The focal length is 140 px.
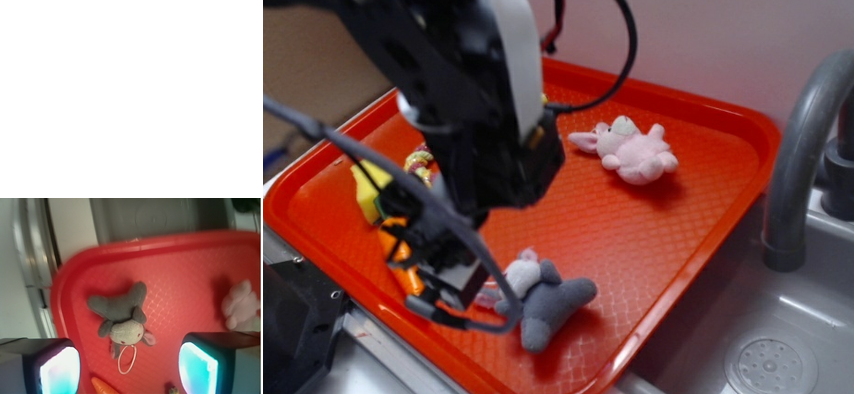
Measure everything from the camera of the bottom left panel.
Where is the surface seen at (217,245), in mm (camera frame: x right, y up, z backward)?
(126, 71, -171)

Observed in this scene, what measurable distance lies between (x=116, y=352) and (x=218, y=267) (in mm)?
177

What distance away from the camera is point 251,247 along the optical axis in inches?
7.02

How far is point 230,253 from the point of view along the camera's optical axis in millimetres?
178

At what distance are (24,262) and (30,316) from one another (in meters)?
0.064

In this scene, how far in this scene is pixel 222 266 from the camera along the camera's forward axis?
0.179 meters

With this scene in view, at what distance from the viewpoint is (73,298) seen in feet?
0.521

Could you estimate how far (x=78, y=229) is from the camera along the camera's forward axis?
15.1 centimetres

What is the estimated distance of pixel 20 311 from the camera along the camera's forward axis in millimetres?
155

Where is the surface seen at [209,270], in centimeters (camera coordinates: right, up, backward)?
(11.5, 3.7, -17.6)

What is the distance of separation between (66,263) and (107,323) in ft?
0.256

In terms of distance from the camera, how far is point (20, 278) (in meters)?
0.149

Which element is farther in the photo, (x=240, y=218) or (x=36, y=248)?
(x=240, y=218)

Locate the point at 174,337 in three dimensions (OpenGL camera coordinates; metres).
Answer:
(0.070, -0.054, -0.184)

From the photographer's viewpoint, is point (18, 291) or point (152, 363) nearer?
point (18, 291)

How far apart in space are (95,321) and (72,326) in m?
0.028

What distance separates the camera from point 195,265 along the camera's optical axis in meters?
0.172

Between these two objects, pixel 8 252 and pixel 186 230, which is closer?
pixel 8 252

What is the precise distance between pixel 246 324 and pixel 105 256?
0.664 feet

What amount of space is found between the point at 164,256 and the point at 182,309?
73 millimetres

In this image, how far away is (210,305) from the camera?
0.184m
